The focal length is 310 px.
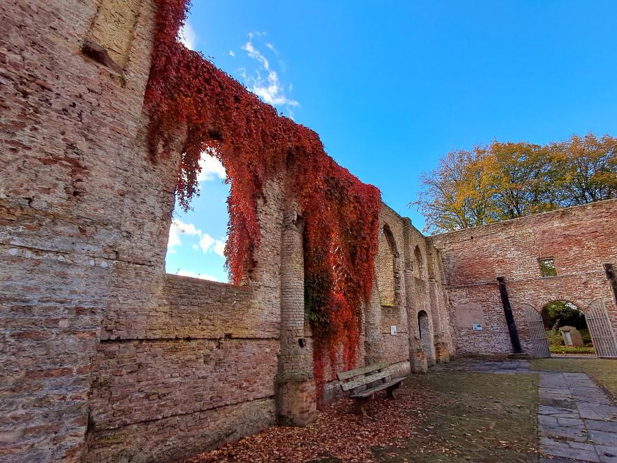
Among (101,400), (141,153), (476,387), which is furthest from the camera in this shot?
(476,387)

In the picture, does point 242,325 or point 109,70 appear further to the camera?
point 242,325

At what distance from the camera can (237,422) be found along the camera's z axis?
5.32 meters

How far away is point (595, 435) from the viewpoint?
16.1 feet

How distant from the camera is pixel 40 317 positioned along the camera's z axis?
2.98m

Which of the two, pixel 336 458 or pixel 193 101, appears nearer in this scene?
pixel 336 458

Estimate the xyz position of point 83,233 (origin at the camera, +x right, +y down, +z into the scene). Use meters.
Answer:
(-2.48, 0.02, 3.39)

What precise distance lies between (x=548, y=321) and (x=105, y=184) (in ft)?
98.8

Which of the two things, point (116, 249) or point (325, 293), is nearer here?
point (116, 249)

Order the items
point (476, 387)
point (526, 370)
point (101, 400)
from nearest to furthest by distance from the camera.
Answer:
point (101, 400)
point (476, 387)
point (526, 370)

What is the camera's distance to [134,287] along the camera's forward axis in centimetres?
452

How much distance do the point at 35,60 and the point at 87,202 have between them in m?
1.67

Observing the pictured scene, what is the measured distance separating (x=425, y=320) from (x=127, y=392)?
14.0m

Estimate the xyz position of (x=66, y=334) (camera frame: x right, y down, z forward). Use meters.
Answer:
(-2.43, 1.03, 3.10)

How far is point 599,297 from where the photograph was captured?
620 inches

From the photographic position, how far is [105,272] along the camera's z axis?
3.48m

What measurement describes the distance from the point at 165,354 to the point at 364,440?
11.3ft

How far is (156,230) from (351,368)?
20.6 feet

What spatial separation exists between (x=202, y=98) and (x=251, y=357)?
5.02 metres

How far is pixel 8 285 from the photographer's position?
2859 mm

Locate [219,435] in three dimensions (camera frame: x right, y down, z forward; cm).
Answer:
(-144, 329, 497)

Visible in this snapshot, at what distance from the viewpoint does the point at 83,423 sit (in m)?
3.04

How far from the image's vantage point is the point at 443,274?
66.1 feet
